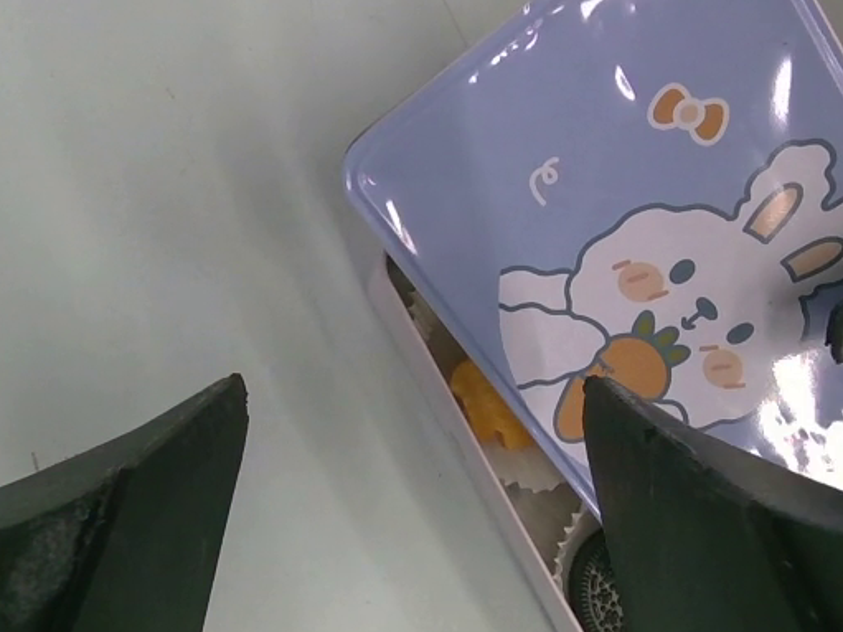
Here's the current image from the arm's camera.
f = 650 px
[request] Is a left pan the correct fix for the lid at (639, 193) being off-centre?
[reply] no
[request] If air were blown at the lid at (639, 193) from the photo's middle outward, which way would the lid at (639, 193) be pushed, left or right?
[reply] right
